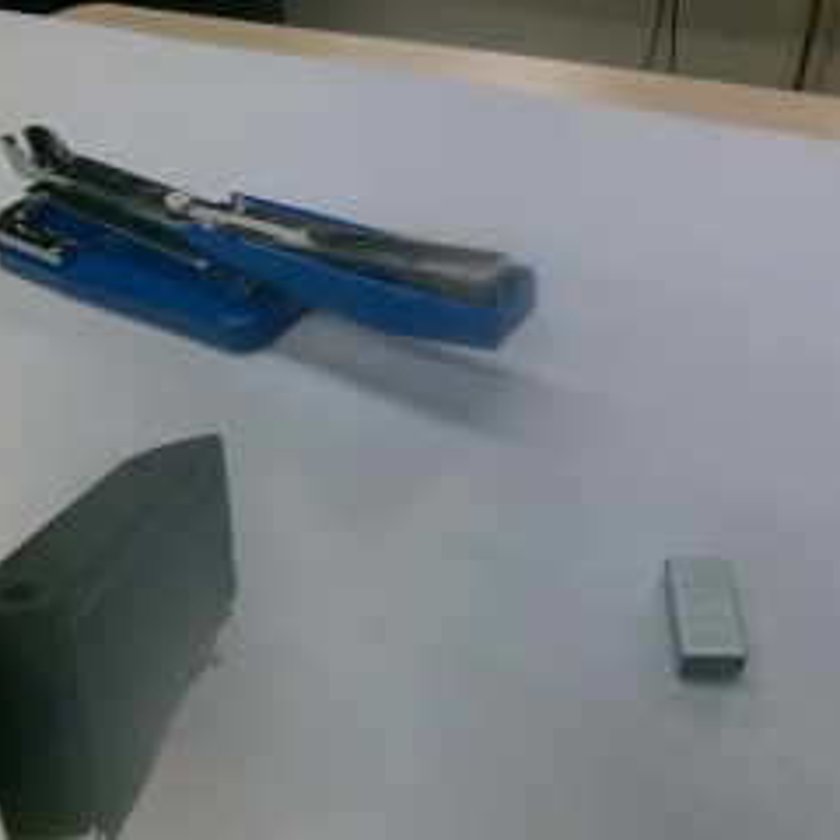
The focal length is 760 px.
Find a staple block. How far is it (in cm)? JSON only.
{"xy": [701, 617], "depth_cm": 15.5}
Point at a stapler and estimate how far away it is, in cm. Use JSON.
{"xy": [267, 253], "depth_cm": 22.2}
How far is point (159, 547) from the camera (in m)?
0.077
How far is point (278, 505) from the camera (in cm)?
19.2
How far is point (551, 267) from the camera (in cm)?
26.2
